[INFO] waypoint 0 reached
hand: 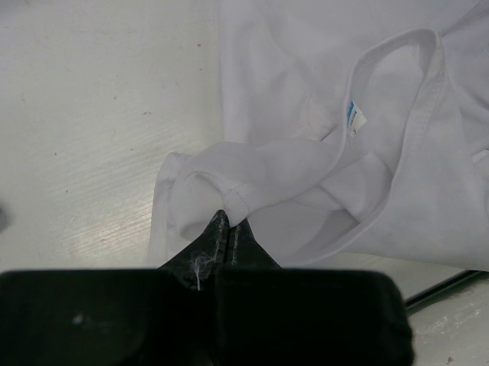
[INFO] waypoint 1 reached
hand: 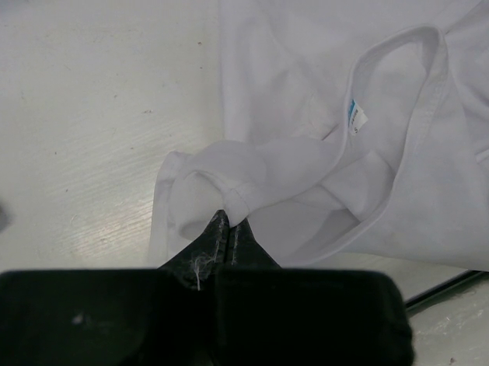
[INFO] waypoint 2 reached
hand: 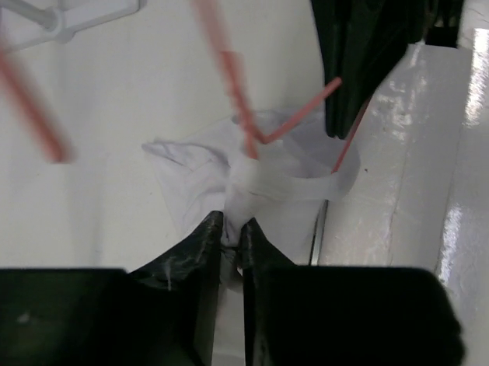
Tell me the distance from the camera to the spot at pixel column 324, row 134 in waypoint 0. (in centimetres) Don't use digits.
Twenty-six centimetres.
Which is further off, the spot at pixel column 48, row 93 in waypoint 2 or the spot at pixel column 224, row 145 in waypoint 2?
The spot at pixel column 48, row 93 in waypoint 2.
